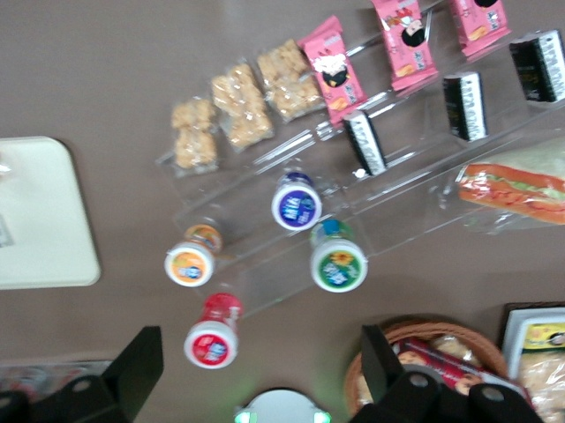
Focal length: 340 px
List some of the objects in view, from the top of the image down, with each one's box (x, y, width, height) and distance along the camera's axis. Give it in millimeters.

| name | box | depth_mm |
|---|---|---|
| pink snack packet | [372, 0, 66, 91] | 428 |
| pink snack packet | [449, 0, 62, 56] | 418 |
| clear plastic stepped rack | [157, 1, 408, 314] | 599 |
| pink snack packet | [298, 16, 68, 111] | 446 |
| packaged sandwich | [456, 137, 109, 88] | 322 |
| white tray | [0, 137, 100, 152] | 579 |
| white-capped small bottle | [271, 172, 51, 59] | 389 |
| white-capped small bottle | [311, 219, 57, 74] | 344 |
| white-capped small bottle | [164, 224, 58, 63] | 415 |
| white-capped small bottle | [184, 293, 59, 76] | 377 |
| brown wicker basket | [344, 321, 164, 95] | 592 |
| packaged sandwich | [518, 323, 47, 100] | 614 |
| red snack package | [393, 338, 137, 64] | 557 |

